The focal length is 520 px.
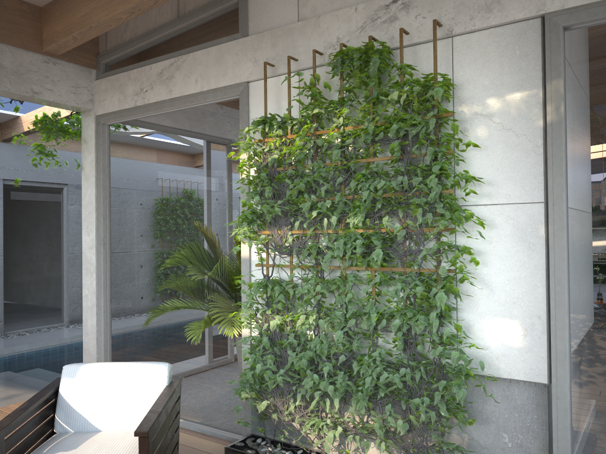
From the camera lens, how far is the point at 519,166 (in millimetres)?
2787

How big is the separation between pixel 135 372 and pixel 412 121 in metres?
2.19

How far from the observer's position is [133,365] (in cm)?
318

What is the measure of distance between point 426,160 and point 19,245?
7.71m

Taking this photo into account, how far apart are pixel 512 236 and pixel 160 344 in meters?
2.96

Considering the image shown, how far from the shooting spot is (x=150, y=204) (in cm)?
449

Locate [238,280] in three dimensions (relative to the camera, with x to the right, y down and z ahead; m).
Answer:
(-0.45, 0.37, 3.65)

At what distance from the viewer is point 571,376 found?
2663 millimetres

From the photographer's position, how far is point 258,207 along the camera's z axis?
355 centimetres

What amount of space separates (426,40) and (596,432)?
7.46 ft

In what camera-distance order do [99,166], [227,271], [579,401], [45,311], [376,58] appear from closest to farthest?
[579,401] → [376,58] → [227,271] → [99,166] → [45,311]

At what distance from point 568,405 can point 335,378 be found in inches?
50.6

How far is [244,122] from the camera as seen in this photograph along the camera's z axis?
3.84 metres

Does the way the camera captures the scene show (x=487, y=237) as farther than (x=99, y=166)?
No

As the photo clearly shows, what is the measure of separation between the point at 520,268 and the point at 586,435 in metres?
0.88

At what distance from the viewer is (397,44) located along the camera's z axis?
3.14 meters

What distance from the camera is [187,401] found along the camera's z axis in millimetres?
4214

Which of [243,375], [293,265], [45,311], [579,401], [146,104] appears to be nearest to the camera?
[579,401]

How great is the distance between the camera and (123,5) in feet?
12.5

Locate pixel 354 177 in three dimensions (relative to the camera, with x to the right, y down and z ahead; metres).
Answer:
(0.31, -0.30, 3.18)

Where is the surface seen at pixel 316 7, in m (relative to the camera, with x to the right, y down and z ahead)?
(0.09, -1.47, 3.51)

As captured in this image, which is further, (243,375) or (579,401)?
(243,375)

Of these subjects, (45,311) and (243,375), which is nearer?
(243,375)
